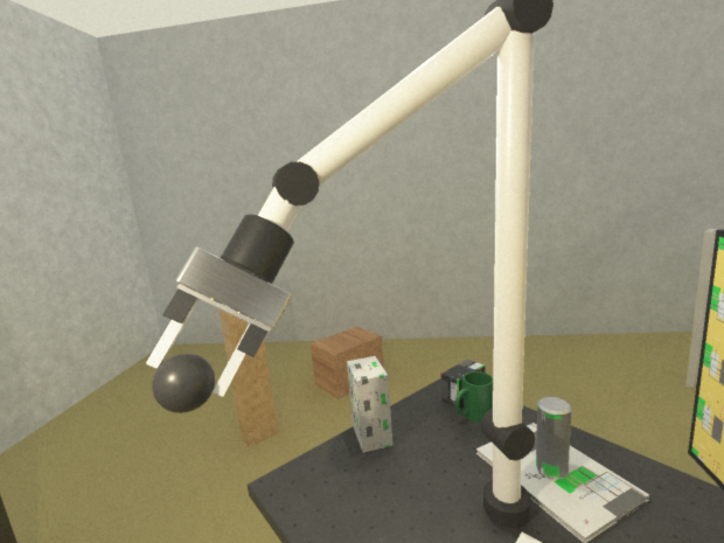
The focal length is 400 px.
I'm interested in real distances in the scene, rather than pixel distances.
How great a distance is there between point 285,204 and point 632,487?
0.73 meters

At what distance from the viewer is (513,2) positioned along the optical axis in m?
0.45

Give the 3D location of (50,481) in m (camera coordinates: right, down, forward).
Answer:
(-1.515, 1.022, 1.908)

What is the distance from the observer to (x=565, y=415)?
0.66 metres

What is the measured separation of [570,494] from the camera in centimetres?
65.7

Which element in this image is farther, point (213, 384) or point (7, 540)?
point (7, 540)

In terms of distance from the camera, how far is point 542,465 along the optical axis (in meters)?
0.70

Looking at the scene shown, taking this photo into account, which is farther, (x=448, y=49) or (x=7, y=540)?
(x=7, y=540)

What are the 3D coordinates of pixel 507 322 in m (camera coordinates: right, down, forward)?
(0.204, 0.073, 0.556)

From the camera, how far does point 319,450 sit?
83.6 centimetres

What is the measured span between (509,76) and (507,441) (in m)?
0.50

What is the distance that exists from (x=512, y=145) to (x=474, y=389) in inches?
21.94

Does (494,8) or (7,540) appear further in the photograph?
(7,540)

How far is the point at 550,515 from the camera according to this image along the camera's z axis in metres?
0.63

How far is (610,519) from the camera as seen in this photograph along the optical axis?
1.988 ft

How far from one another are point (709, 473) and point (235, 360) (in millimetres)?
685

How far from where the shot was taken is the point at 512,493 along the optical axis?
617 millimetres
